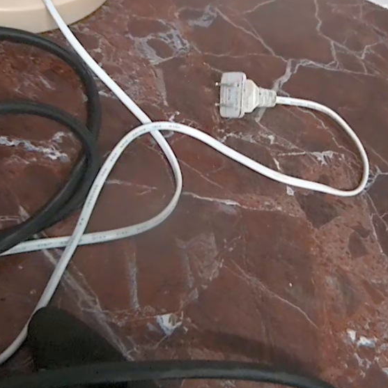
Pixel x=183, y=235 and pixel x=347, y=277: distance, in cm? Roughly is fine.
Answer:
Around 11 cm.
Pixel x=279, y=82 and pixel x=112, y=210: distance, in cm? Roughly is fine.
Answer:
Around 17 cm.
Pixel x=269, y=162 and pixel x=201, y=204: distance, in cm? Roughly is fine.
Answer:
Around 6 cm.
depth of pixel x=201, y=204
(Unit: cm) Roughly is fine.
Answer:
28 cm from the camera.
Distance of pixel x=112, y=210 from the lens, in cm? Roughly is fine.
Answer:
It's about 26 cm away.
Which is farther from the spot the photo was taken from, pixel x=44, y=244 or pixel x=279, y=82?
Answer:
I'd go with pixel x=279, y=82.
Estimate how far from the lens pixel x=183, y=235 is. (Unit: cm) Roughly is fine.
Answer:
Maybe 26 cm.
